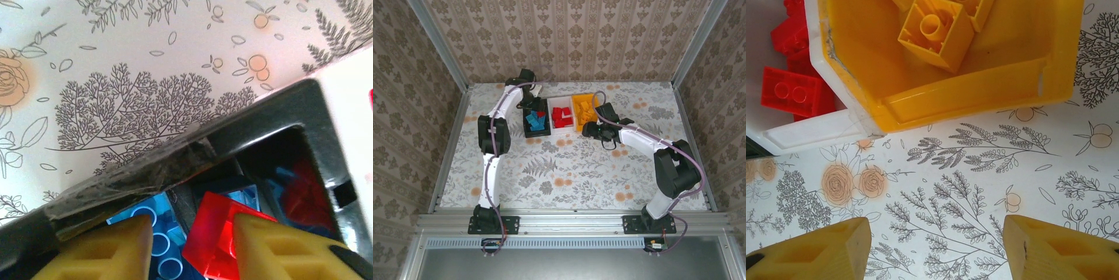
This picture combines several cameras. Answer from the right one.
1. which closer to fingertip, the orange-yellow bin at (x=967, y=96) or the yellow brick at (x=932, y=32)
orange-yellow bin
